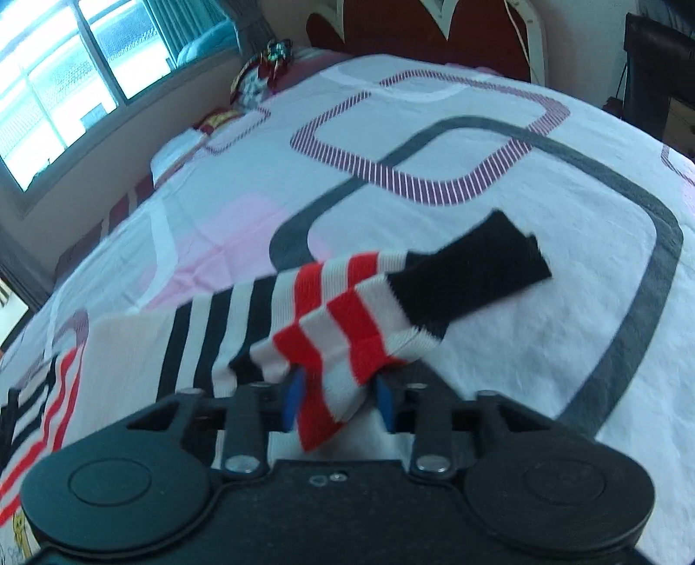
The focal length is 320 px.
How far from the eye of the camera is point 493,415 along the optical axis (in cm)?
7.5

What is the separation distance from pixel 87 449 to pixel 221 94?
6.450 feet

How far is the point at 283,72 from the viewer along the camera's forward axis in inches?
41.57

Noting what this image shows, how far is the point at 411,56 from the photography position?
1121mm

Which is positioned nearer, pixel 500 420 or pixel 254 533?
pixel 254 533

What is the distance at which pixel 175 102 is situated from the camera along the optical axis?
136.0cm

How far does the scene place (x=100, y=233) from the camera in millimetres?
1335

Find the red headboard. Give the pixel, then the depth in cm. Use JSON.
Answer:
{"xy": [390, 26], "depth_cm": 104.8}

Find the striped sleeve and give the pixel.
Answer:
(348,321)

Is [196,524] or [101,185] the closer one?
[196,524]

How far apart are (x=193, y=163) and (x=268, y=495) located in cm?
41.7

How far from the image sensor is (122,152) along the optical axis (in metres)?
1.322

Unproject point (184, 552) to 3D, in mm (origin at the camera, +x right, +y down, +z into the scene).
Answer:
(-25, 40, 35)

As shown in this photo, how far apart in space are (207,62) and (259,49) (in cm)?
30.6

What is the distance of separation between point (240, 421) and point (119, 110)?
1.951 metres

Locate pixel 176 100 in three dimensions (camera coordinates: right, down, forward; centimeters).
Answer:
(-91.6, -110.6, 135.8)

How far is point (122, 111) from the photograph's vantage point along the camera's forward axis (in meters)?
1.221

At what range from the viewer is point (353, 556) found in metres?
0.038

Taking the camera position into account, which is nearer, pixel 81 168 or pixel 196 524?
pixel 196 524
